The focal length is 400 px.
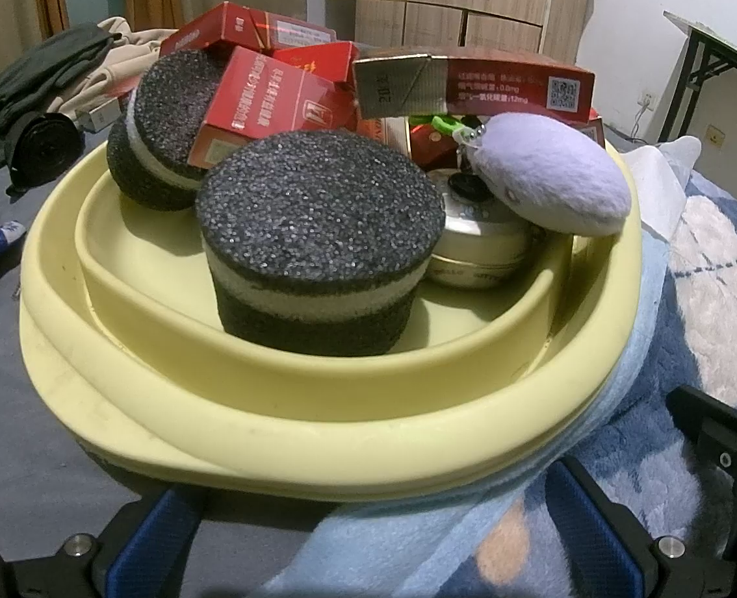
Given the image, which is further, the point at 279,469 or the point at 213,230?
the point at 213,230

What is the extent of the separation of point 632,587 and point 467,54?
15.5 centimetres

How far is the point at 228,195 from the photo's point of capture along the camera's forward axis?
0.304ft

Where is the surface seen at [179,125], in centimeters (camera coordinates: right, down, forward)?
(-7.0, -6.8, 12.7)

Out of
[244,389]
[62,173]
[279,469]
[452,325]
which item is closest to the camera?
[279,469]

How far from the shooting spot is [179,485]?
0.270 feet

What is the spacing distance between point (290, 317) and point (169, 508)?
56 mm

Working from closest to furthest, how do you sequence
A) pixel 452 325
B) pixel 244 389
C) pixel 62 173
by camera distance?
1. pixel 244 389
2. pixel 452 325
3. pixel 62 173

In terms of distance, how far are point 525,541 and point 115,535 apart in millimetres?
100

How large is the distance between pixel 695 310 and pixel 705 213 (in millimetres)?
114

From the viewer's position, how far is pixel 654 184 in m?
0.166

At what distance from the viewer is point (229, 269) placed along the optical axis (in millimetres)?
83

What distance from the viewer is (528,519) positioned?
0.286 feet

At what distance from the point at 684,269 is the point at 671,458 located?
11.5cm

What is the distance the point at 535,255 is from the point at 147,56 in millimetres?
437

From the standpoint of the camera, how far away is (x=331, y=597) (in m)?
0.063

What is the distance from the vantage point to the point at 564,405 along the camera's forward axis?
7.2cm

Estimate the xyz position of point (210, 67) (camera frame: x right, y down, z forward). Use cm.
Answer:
(-6.6, -10.0, 13.7)

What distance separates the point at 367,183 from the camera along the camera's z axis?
102 mm

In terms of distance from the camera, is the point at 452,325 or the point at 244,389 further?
the point at 452,325

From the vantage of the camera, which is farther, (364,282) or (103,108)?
(103,108)

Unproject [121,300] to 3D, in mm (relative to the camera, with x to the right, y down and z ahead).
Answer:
(-69, -2, 96)

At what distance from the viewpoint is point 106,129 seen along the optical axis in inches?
10.61
